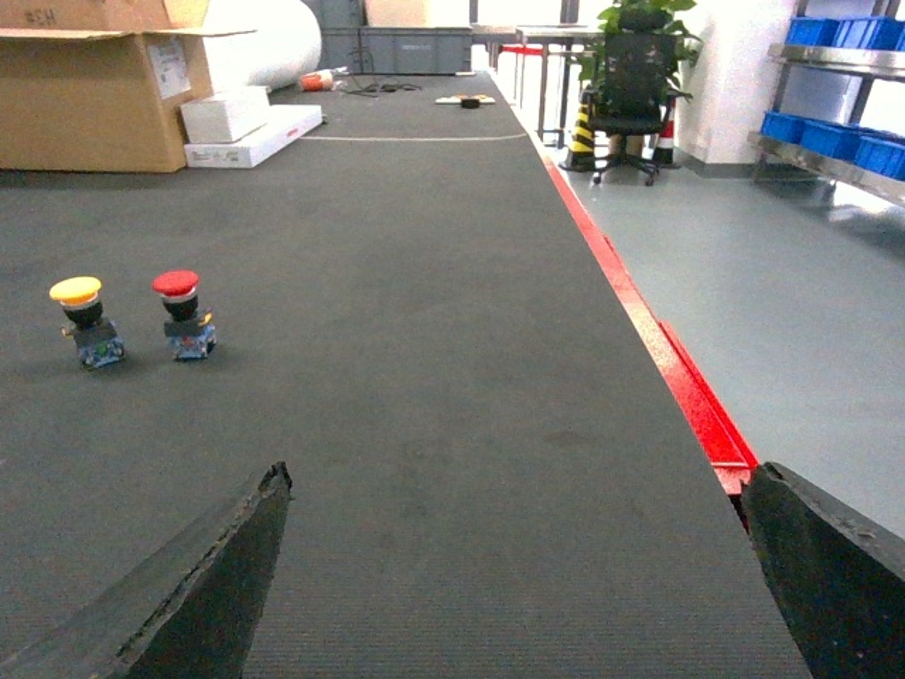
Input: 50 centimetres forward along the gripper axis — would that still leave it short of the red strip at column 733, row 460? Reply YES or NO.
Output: NO
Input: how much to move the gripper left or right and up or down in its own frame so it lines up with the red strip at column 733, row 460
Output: right 19.5 centimetres, down 21.7 centimetres
